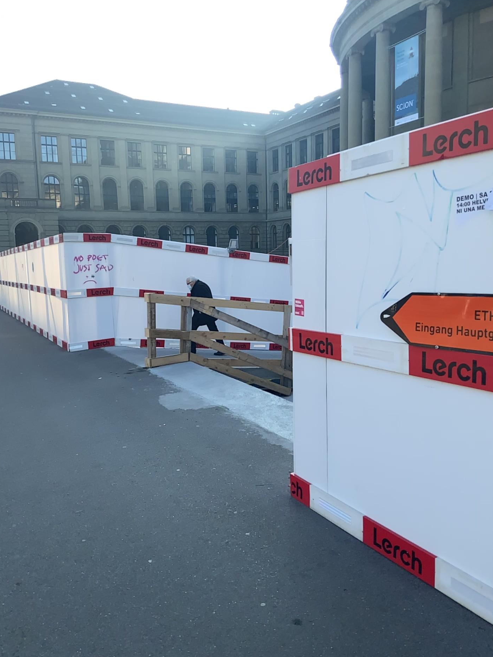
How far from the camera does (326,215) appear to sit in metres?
3.12

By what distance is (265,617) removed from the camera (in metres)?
2.43

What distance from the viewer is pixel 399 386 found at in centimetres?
273

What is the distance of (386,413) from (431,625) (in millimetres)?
951

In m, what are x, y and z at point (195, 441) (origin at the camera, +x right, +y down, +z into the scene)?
(-0.44, 0.96, 4.74)

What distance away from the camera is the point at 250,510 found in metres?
3.46

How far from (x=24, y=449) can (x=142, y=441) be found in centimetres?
96

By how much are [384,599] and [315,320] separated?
1.49 metres

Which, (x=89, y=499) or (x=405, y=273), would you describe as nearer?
(x=405, y=273)

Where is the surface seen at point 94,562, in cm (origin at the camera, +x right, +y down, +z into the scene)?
(-79, 122, 292)

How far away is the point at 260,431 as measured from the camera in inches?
196

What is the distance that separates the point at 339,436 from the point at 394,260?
1087 millimetres

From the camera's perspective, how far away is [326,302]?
3213 millimetres

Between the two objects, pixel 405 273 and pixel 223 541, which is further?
pixel 223 541

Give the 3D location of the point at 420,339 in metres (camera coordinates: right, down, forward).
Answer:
(0.79, 0.05, 2.53)

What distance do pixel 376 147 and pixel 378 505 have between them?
5.99 feet

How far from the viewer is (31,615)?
8.29 ft

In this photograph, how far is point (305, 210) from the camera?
3.28 meters

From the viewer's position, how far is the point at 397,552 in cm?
279

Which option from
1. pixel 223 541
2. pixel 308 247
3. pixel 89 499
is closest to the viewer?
pixel 223 541

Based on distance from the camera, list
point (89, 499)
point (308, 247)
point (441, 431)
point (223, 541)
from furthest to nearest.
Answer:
point (89, 499) → point (308, 247) → point (223, 541) → point (441, 431)

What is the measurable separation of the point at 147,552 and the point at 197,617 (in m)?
0.63
